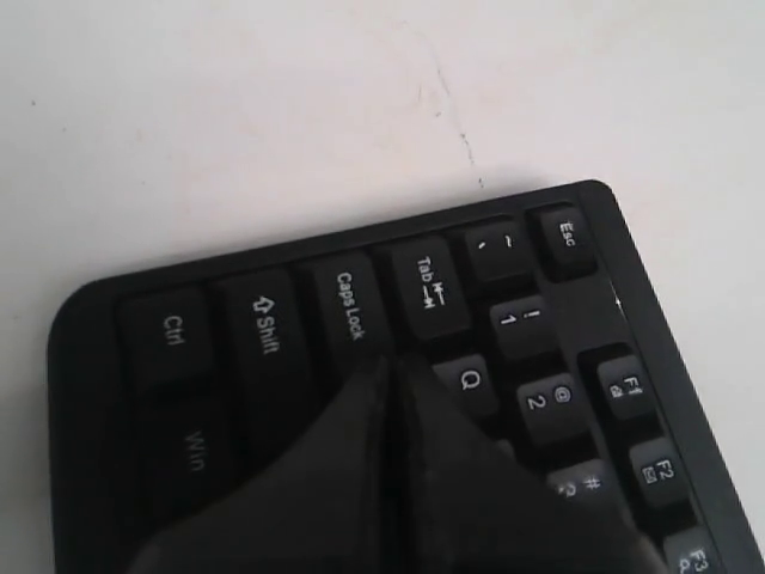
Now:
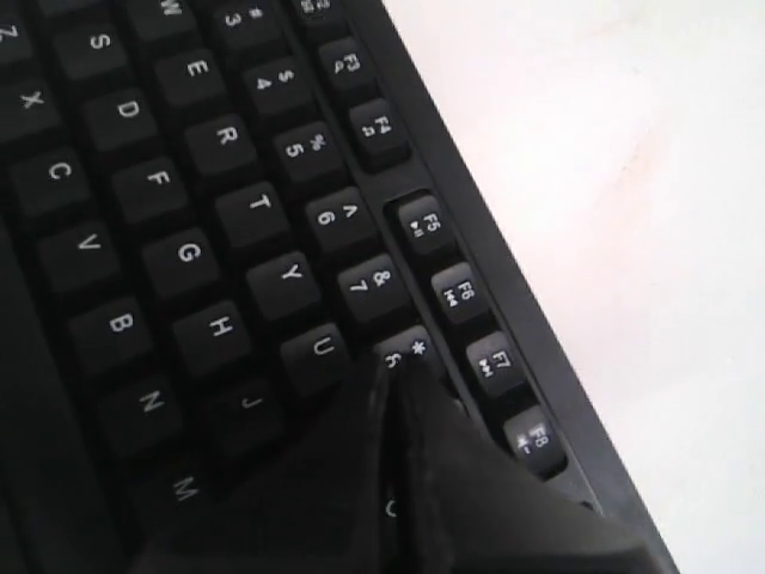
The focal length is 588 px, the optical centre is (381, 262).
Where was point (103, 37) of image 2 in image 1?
hidden
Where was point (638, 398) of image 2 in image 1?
out of view
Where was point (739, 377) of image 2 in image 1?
out of view
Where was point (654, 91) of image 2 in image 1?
out of view
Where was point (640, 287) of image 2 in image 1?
out of view
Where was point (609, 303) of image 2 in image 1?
out of view
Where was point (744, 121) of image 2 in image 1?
out of view
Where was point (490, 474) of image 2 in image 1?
on the gripper
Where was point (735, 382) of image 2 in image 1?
out of view
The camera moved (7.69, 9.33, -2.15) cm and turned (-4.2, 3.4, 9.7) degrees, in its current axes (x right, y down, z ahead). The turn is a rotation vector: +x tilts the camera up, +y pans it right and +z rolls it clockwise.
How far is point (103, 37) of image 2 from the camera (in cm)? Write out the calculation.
Same point in image 1: hidden, so can't triangulate
Estimated depth ≈ 14.4 cm
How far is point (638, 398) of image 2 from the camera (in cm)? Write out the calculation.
Same point in image 1: out of view, so can't triangulate
Estimated depth ≈ 17.4 cm
